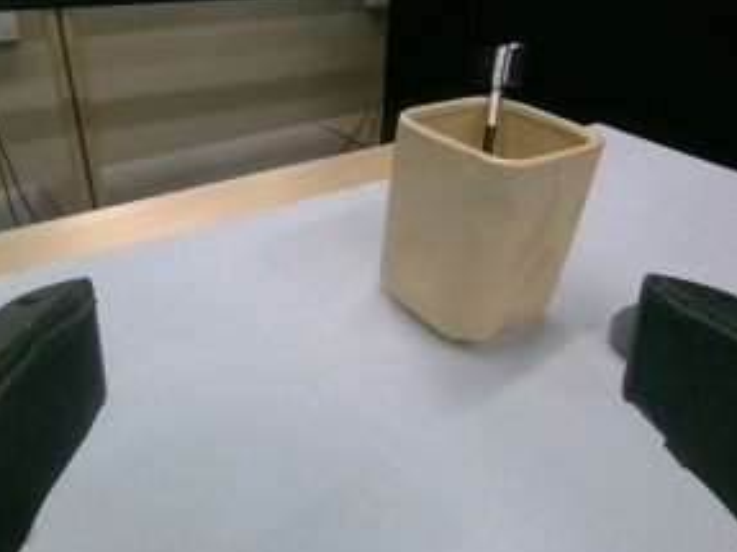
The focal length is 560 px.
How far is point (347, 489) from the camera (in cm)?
22.5
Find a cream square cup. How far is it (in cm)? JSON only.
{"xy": [486, 216], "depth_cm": 25.1}
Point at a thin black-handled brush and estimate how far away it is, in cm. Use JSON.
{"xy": [496, 93], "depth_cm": 30.7}
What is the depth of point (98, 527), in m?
0.207
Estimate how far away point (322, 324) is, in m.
0.309
